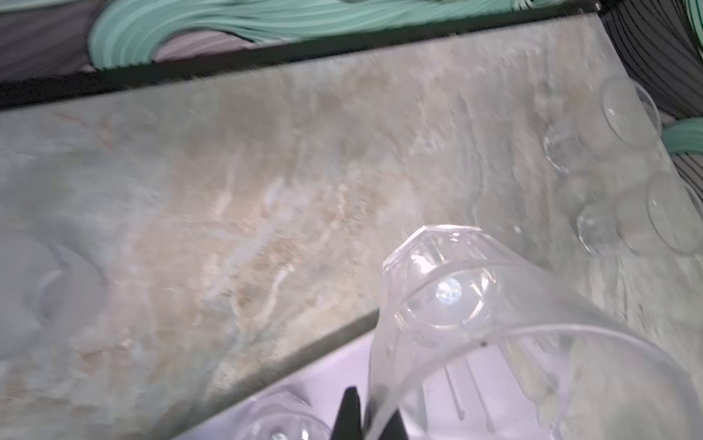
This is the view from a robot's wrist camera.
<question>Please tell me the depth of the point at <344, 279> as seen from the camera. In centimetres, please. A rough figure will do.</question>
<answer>32 centimetres</answer>
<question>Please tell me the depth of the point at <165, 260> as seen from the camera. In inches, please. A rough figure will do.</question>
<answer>12 inches</answer>
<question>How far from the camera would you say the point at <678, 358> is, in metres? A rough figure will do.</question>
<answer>0.39 metres</answer>
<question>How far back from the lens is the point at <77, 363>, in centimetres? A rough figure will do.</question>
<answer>26 centimetres</answer>
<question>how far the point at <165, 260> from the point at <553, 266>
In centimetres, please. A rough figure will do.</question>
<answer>42 centimetres</answer>
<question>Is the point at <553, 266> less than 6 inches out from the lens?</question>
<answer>No</answer>
